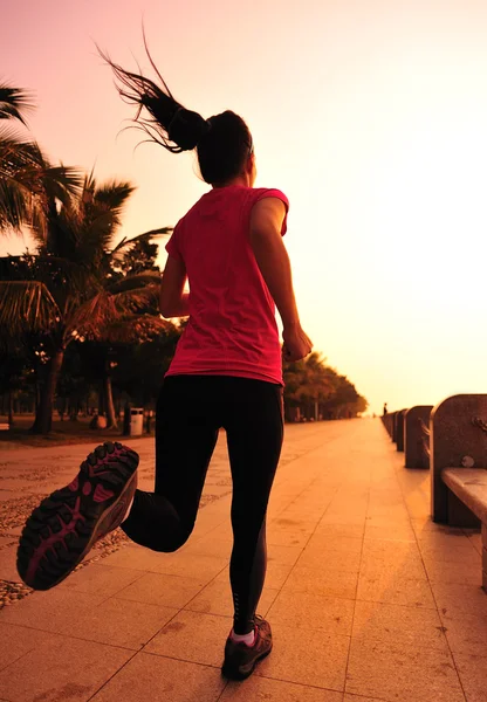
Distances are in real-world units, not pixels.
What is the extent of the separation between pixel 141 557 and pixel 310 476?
5.05 m

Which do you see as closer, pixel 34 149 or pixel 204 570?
pixel 204 570

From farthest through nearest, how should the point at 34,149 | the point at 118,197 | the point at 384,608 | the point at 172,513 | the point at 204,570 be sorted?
the point at 118,197
the point at 34,149
the point at 204,570
the point at 384,608
the point at 172,513

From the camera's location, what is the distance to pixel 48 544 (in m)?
1.34

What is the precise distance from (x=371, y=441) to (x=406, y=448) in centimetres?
925

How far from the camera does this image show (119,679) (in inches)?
77.7

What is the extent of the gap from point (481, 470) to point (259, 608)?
2.73m

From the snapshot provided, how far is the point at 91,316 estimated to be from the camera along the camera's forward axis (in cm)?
1555

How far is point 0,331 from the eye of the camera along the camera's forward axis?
13.9 m

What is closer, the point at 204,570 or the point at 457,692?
the point at 457,692

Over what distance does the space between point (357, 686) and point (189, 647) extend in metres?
0.72

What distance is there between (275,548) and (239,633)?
6.75 ft

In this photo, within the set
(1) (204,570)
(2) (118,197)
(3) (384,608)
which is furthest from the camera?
(2) (118,197)

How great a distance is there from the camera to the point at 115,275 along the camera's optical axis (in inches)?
931

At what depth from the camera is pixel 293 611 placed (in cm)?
270

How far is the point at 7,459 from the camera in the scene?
11000mm

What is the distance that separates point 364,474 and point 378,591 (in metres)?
5.91

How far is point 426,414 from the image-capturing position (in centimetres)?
932

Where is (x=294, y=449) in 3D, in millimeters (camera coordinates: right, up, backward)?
(1377, -2675, -14188)

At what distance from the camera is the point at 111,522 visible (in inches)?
57.9

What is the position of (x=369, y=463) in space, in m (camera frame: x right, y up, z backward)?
(2.53, -2.27, -10.56)

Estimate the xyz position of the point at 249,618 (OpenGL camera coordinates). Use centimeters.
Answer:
(2, -100, -195)

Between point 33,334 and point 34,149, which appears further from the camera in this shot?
point 33,334
